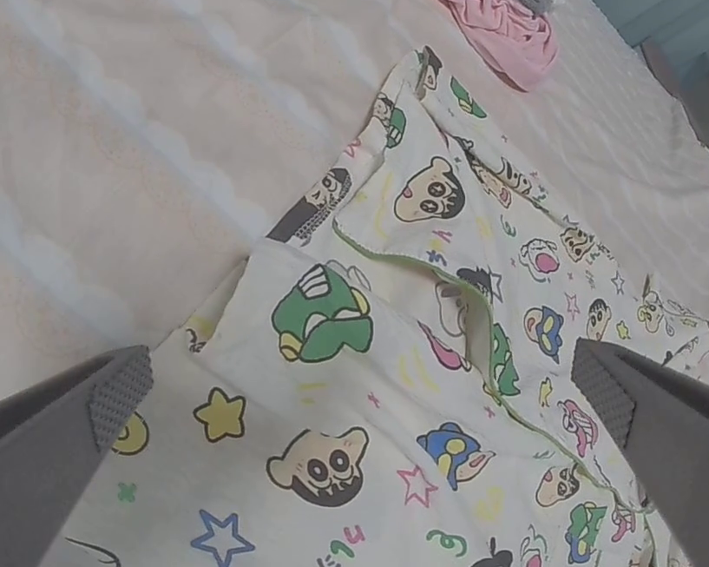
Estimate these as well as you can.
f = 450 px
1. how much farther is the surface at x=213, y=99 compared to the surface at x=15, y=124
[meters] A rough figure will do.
0.06 m
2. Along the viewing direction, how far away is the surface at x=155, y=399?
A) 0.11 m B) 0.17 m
B) 0.17 m
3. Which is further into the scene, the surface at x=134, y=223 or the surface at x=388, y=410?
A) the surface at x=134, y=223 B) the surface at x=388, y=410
B) the surface at x=388, y=410
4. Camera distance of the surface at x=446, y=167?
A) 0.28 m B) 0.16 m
A) 0.28 m
